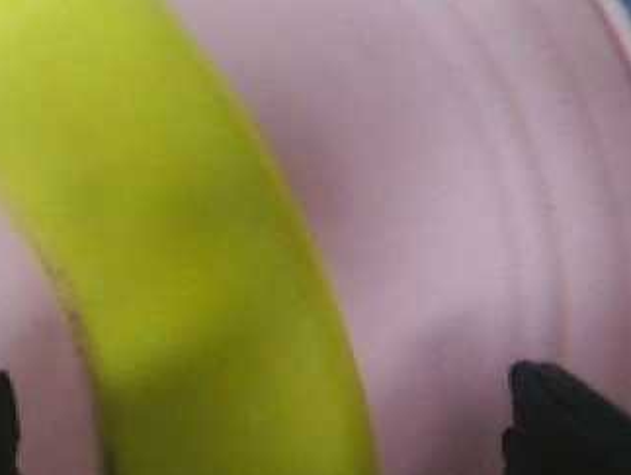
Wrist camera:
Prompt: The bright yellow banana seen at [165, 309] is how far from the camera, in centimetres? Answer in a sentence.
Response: Measured from the camera, the bright yellow banana seen at [165, 309] is 13.2 centimetres away.

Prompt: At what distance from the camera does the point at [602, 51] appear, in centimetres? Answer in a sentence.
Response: Relative to the camera, the point at [602, 51] sits at a depth of 15.8 centimetres.

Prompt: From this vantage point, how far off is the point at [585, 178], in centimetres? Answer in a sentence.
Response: Relative to the camera, the point at [585, 178] sits at a depth of 15.9 centimetres.

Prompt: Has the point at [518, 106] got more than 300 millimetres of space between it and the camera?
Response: Nope.

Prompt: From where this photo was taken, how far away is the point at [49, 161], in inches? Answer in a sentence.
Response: In this image, the depth of the point at [49, 161] is roughly 5.3 inches.

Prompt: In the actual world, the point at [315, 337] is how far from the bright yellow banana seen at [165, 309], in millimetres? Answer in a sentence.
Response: Going straight from the point at [315, 337] to the bright yellow banana seen at [165, 309] covers 22 millimetres.

